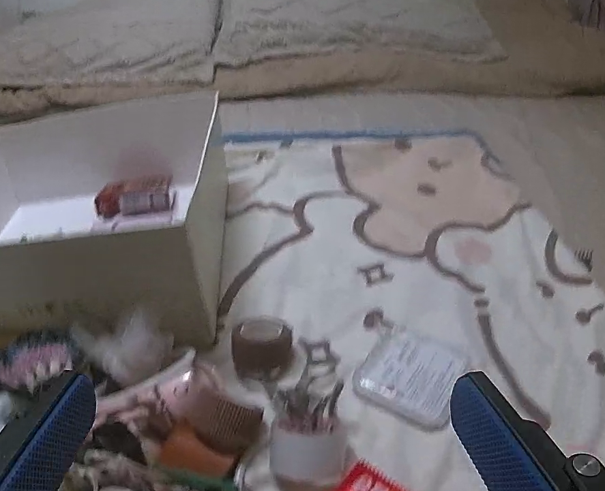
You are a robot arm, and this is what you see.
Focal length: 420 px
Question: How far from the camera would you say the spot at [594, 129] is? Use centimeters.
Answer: 71.7 centimeters.

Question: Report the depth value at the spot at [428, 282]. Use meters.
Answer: 0.364 meters.

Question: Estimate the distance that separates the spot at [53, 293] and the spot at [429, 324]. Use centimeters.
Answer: 28.9 centimeters.

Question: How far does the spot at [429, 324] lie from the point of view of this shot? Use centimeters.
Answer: 32.6 centimeters.

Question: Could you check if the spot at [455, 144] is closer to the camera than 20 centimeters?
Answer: Nope.

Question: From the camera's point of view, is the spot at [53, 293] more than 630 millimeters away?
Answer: Nope.

